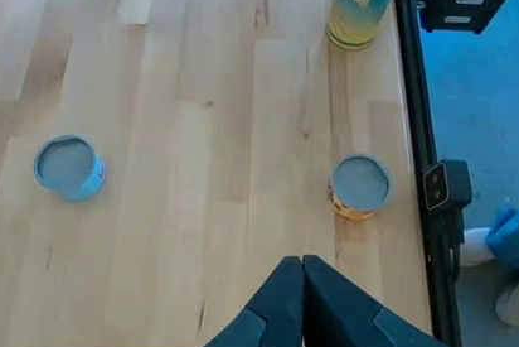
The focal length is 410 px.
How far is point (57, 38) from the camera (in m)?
0.526
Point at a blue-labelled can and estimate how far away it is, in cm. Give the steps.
Location: (69, 167)
Opposite edges: (41, 148), (100, 187)
Apparent size = √((100 - 41)² + (187 - 148)²) = 71 px
True size ≈ 7.3 cm
Depth = focal length · true size / apparent size = 410 · 7.3 / 71 = 42.2 cm
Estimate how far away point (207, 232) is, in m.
0.442
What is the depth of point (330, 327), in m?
0.073
